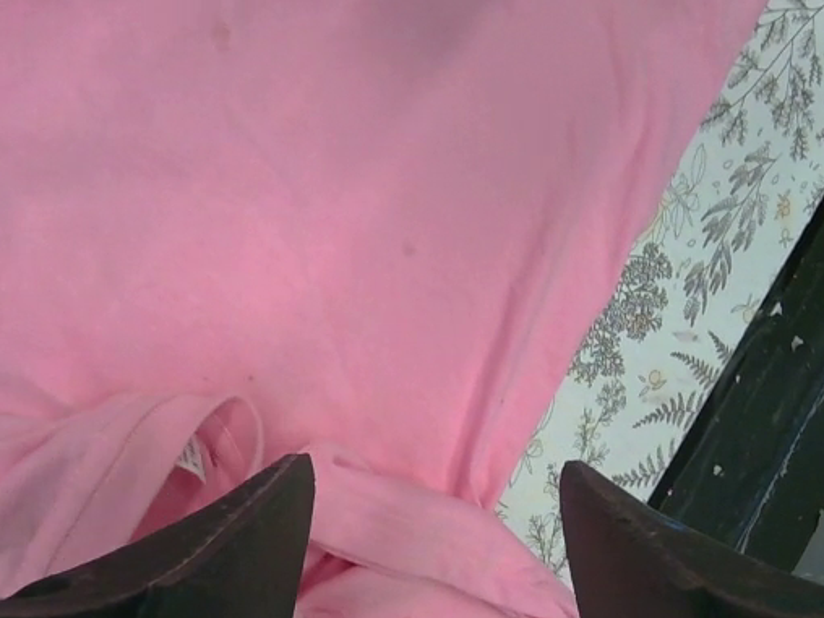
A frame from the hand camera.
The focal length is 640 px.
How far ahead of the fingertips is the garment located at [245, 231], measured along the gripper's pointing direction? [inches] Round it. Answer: 5
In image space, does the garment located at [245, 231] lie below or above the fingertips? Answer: Above.
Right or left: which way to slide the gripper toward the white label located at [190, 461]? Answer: left
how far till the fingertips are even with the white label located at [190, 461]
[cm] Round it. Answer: 3
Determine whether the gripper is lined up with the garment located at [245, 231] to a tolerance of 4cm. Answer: No.
